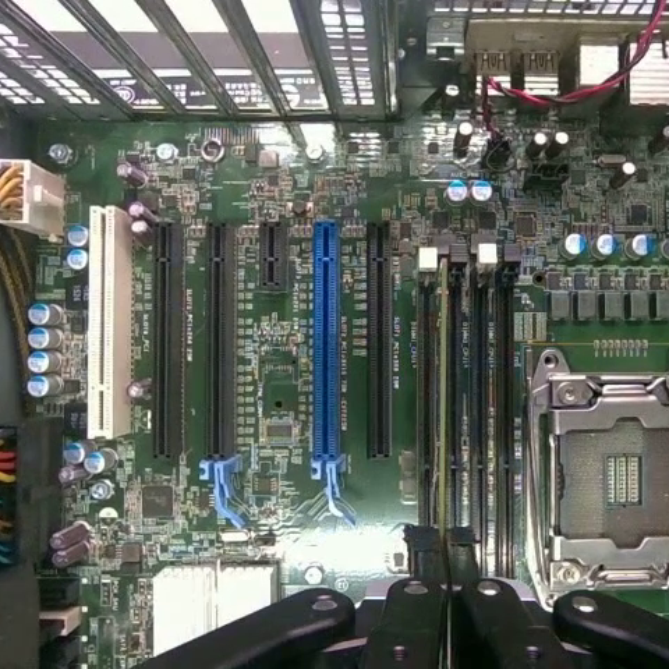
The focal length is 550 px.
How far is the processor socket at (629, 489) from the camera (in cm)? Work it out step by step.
True span ≈ 8.3 cm
Endpoints: (629, 374), (629, 587)
Span in the image = 587 - 374 = 213 px
Distance = focal length · true span / span in the image = 550 · 8.3 / 213 = 21.4 cm
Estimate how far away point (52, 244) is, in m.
0.214
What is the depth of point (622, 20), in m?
0.185
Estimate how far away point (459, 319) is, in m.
0.216
